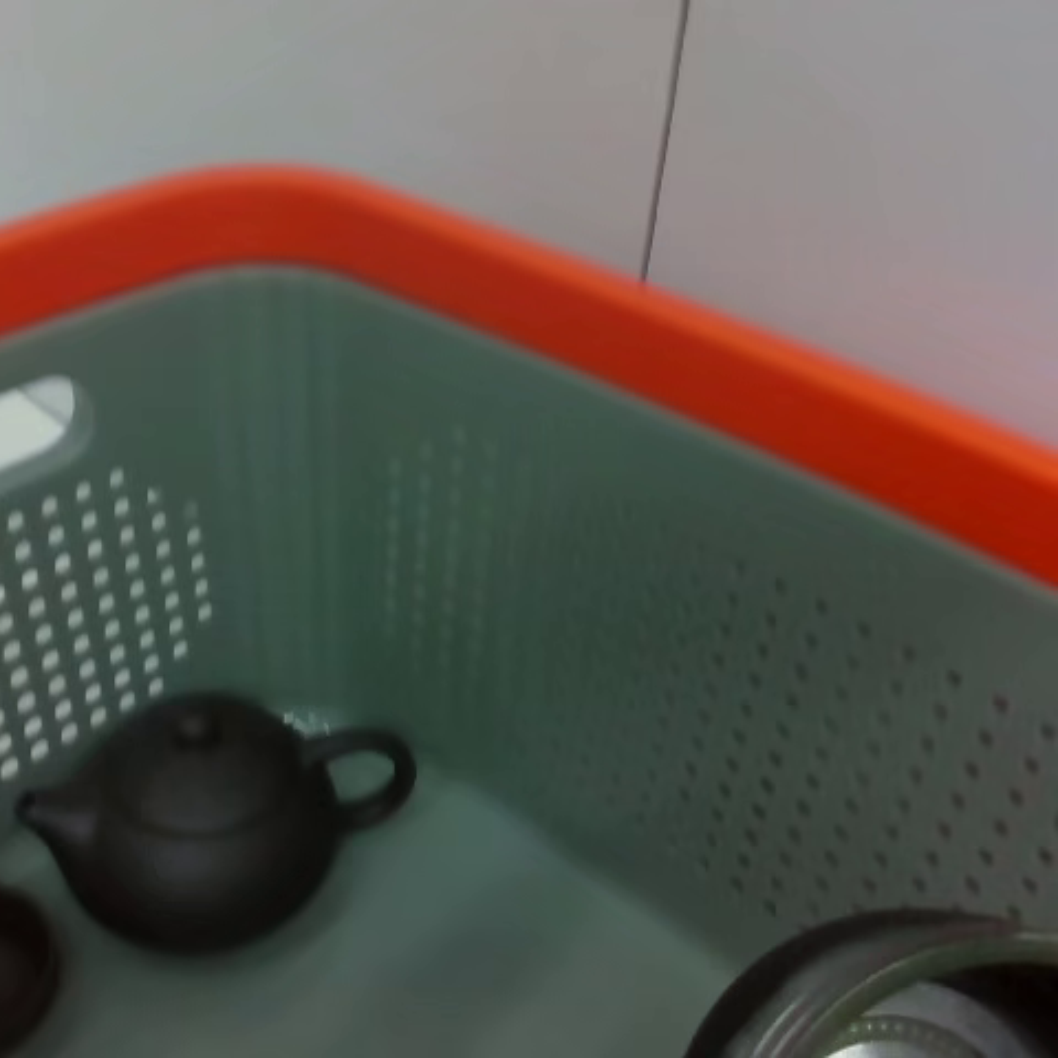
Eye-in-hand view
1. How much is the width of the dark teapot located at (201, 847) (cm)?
8.3 centimeters
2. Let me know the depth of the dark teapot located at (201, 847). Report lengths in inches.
14.4 inches
